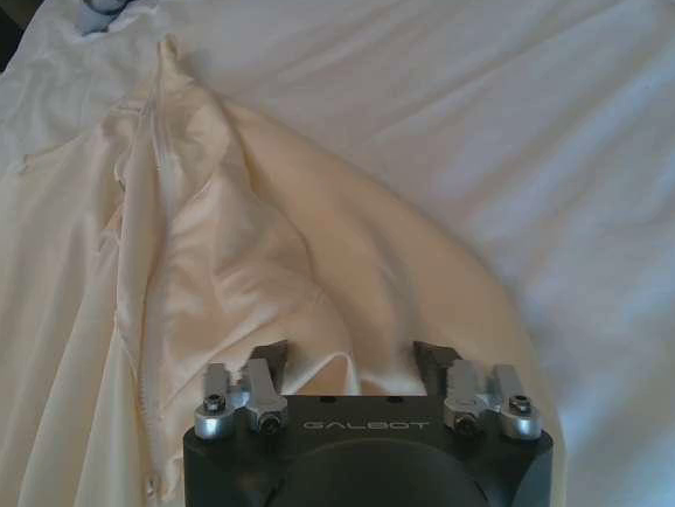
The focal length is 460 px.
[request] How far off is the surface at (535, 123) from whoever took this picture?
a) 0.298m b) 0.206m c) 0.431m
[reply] a)
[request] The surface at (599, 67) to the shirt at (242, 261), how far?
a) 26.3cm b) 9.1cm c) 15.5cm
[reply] a)
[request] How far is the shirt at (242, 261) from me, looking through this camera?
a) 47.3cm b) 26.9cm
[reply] b)
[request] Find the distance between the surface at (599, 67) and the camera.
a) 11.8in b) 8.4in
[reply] a)
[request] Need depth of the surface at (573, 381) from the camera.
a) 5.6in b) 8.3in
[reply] b)
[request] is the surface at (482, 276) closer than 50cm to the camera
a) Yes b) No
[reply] a)
